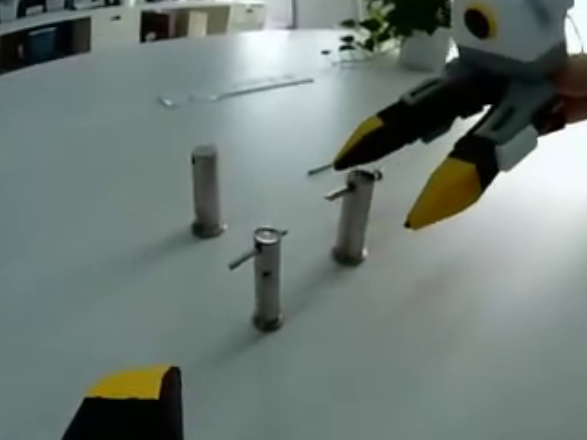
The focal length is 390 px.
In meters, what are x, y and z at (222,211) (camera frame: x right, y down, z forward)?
(-0.058, -0.006, 0.318)

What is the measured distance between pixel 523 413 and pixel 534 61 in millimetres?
213

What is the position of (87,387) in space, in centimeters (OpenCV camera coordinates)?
(-11.5, 8.7, 17.4)

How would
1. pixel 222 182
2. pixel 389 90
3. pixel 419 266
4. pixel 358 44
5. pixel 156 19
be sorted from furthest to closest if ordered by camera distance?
pixel 156 19 → pixel 358 44 → pixel 389 90 → pixel 222 182 → pixel 419 266

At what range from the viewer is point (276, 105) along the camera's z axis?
561 mm

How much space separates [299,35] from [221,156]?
3.376 ft

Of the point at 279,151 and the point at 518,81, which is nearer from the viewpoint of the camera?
the point at 518,81

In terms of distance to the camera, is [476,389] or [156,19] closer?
[476,389]

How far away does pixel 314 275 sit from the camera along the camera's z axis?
0.858 feet

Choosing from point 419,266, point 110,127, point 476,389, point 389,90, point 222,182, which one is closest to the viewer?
point 476,389

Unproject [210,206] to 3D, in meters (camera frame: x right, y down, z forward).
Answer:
(-0.061, -0.009, 0.278)

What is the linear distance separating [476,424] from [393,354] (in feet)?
0.203

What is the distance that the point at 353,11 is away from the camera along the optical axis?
1853 mm

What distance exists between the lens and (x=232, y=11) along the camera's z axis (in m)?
2.929

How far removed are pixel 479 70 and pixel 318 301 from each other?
7.74 inches

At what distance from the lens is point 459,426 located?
0.166 meters

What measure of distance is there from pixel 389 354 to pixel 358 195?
100 mm

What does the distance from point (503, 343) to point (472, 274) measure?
69 mm

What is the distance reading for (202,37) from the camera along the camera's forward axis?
1077mm

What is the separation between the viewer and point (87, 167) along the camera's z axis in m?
0.365

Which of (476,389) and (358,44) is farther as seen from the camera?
(358,44)

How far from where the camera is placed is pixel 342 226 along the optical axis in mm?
261

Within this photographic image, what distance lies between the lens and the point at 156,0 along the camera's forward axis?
3048 mm
